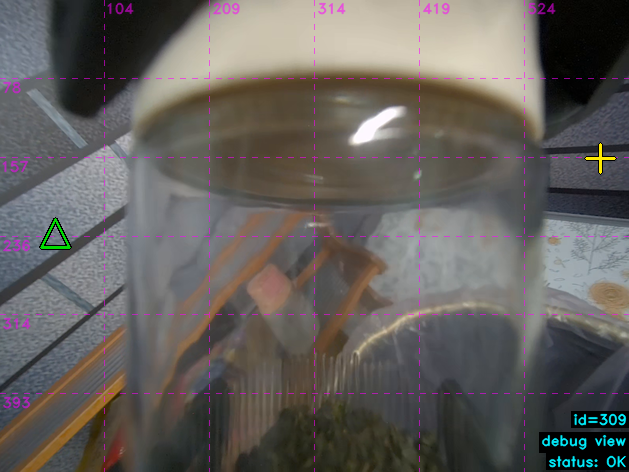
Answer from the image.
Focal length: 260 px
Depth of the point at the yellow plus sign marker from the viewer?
It's about 437mm away.
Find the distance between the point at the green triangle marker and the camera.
The depth is 371mm.
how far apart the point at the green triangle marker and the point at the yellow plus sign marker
The distance is about 856mm.
